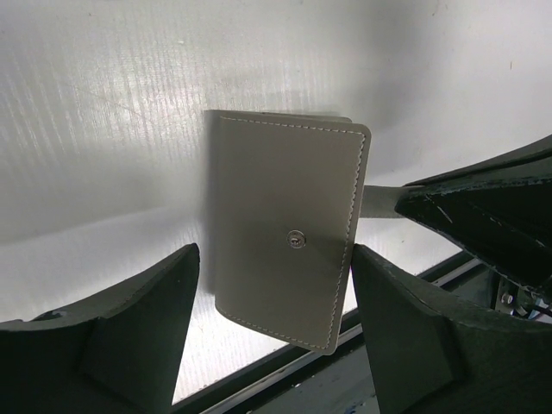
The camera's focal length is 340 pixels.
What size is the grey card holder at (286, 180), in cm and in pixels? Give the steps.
Actual size ~ 10.8 cm
Edges: (277, 337), (290, 116)
Apparent size = sqrt((290 - 277)**2 + (337 - 116)**2) = 221 px
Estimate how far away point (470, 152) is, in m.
0.283
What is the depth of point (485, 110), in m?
0.278
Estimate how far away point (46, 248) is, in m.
0.146
